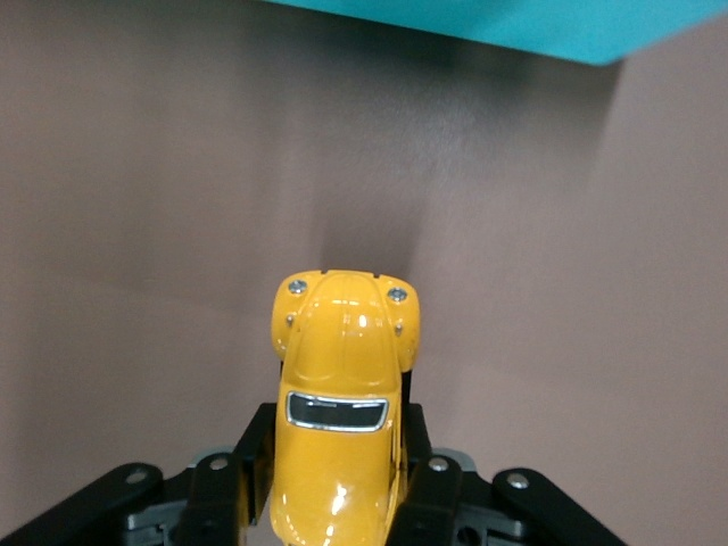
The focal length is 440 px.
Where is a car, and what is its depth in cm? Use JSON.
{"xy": [346, 386], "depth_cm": 13.3}
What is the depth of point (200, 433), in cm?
25.9
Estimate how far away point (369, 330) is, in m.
0.135
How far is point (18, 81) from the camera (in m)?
0.235
